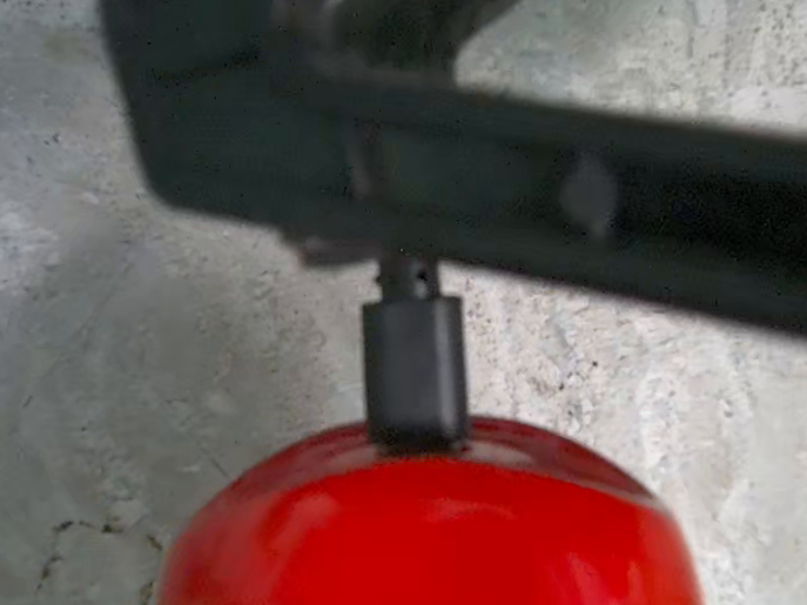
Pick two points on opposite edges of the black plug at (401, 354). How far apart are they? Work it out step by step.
Real size ≈ 1.0 cm
Edges: (363, 357), (464, 351)
Size in the image = √((464 − 363)² + (357 − 351)²) = 101 px
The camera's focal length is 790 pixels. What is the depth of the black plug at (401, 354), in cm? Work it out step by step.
Distance from the camera = focal length × real size ÷ size in the image = 790 × 1.0 ÷ 101 = 7.8 cm
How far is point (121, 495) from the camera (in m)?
0.143
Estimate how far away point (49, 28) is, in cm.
15.2
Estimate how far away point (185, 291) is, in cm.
15.1
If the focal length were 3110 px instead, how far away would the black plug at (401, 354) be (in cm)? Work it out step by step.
Distance from the camera = focal length × real size ÷ size in the image = 3110 × 1.0 ÷ 101 = 30.8 cm
